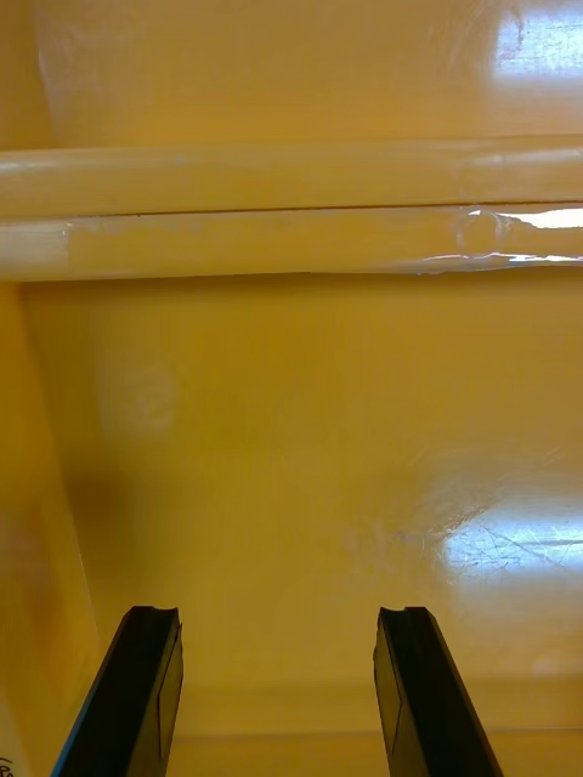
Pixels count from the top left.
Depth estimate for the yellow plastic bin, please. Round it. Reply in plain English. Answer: 8 inches, roughly.
